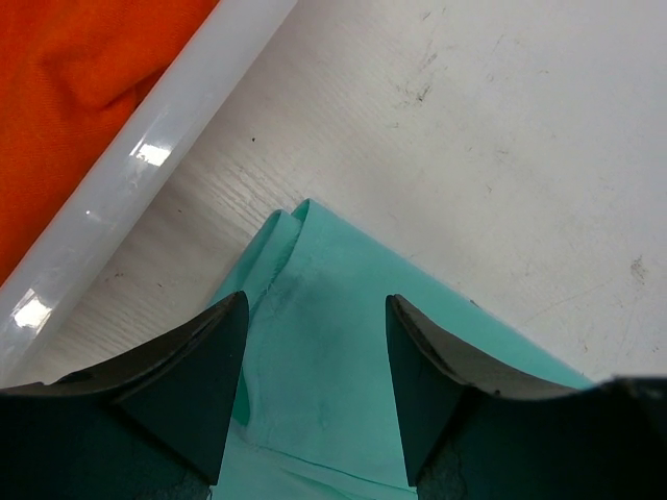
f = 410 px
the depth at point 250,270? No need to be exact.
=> 201 millimetres
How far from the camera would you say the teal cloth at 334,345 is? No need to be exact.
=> 212 millimetres
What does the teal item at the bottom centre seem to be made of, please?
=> Soft woven or knitted fabric
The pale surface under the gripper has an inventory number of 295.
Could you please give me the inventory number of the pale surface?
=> 295
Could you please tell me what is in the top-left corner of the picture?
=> It is a piece of orange fabric.
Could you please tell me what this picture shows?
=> A dark gripper is held over a folded teal cloth on a pale, marked surface, with orange fabric behind a glossy white bar or rim at the upper left.
